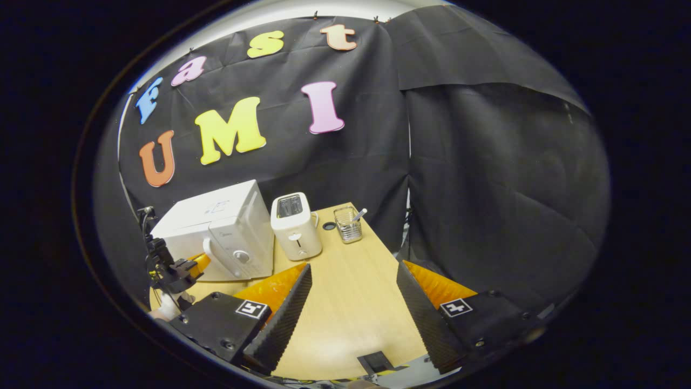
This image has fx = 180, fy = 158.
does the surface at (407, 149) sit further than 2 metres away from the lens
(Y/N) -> N.
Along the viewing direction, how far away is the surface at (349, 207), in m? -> 0.654 metres.
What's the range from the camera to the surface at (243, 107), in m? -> 0.601 metres.
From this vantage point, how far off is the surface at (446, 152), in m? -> 0.691 metres.
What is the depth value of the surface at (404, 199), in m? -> 1.134 metres.
